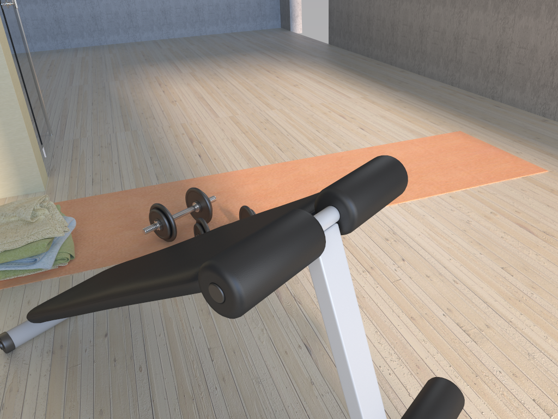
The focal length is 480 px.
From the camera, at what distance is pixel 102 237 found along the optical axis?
7.02 feet

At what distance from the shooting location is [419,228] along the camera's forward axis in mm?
2088

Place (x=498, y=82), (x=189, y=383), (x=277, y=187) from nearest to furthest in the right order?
(x=189, y=383), (x=277, y=187), (x=498, y=82)

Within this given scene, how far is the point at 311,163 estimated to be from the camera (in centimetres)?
277

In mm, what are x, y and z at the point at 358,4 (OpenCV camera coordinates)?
(885, -2290, 5394)

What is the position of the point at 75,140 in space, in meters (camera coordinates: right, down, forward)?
(-1.41, -0.48, 3.34)

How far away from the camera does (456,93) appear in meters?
3.95

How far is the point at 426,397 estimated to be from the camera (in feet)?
3.10

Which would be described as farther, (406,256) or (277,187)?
(277,187)

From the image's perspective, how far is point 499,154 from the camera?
276cm

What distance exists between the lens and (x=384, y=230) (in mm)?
2086

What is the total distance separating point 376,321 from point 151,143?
2171 millimetres

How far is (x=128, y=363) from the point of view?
147cm

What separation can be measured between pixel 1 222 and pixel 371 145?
80.1 inches

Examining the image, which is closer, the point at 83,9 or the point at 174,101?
the point at 174,101

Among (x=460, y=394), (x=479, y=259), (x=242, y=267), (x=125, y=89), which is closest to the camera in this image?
(x=242, y=267)

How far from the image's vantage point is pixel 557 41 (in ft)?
10.2

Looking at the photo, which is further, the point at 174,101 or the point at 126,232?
the point at 174,101

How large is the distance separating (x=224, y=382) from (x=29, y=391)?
0.56 m

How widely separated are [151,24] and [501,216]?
257 inches

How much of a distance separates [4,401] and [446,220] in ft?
5.82

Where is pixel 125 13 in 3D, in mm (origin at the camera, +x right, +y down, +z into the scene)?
(-2247, -2869, 7078)

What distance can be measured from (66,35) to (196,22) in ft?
6.22
